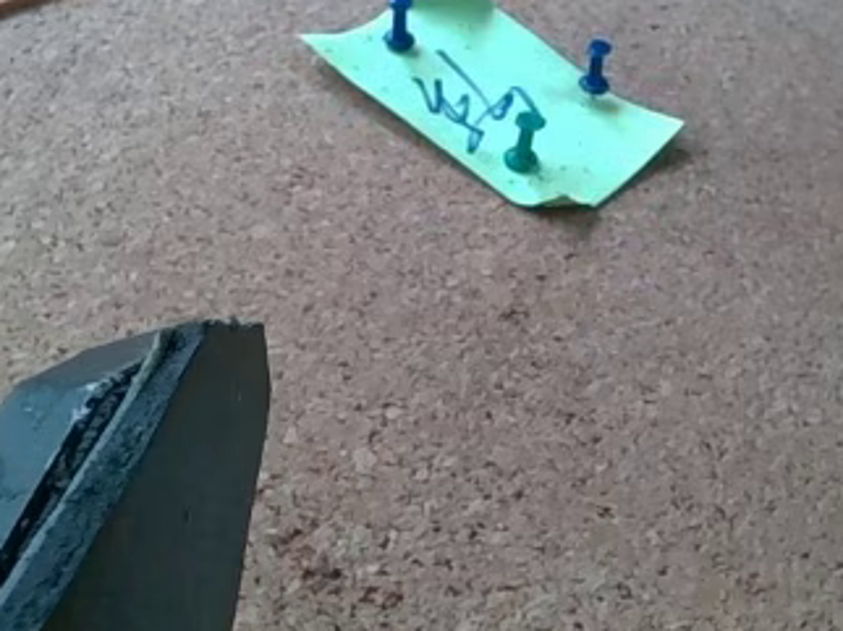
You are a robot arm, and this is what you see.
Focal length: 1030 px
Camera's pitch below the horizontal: 48°
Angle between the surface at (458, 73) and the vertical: 89°
